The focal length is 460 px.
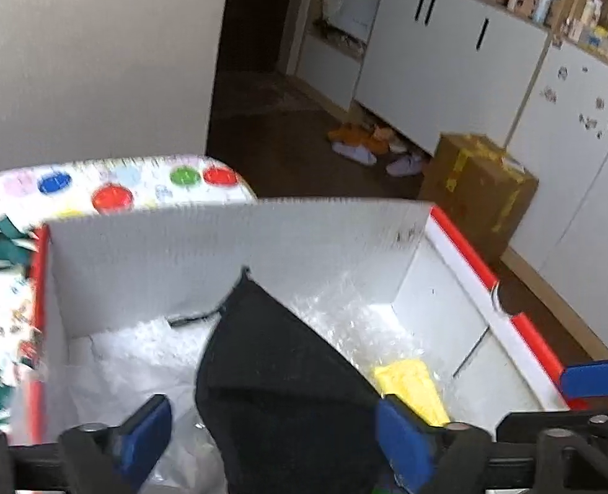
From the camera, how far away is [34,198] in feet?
1.37

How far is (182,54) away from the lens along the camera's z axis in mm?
1139

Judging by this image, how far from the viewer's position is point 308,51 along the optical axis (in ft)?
9.24

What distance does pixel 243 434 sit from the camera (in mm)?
184

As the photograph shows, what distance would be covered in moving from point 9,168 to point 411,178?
181.9 centimetres

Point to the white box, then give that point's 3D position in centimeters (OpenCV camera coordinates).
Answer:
[217,245], at (-5.7, -0.1, 30.3)

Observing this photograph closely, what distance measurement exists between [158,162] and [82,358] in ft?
0.93

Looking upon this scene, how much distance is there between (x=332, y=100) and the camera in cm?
273.3

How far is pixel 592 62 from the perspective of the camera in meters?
1.37

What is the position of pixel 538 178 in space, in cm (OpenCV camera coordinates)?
(93.6, -29.1, 167.8)

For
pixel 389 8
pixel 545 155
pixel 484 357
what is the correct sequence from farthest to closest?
pixel 389 8 → pixel 545 155 → pixel 484 357

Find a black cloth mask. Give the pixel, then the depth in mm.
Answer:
(280, 393), 198 mm

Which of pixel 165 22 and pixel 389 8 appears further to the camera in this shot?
pixel 389 8

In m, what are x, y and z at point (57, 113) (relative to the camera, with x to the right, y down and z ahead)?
(-0.627, -0.361, 1.045)

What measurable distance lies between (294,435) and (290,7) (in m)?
3.07

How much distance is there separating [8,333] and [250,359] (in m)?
0.20

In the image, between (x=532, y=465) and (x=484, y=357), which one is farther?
(x=484, y=357)

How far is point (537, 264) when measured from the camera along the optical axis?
1751mm

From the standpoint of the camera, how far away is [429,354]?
1.185 feet
